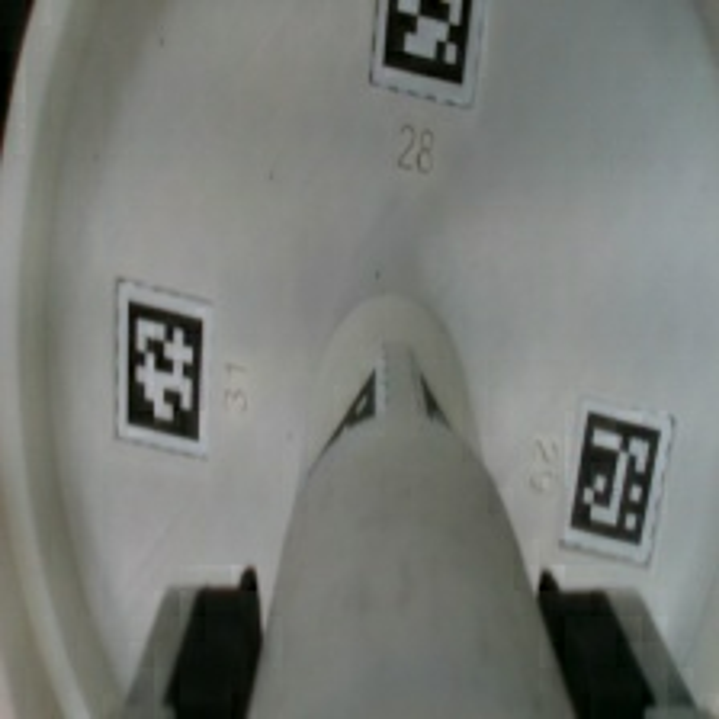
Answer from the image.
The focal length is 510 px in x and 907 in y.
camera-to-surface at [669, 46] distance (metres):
0.123
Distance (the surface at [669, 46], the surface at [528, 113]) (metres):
0.034
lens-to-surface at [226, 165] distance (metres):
0.132
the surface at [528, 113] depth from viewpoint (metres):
0.127
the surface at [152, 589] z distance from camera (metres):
0.153
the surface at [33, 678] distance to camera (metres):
0.143
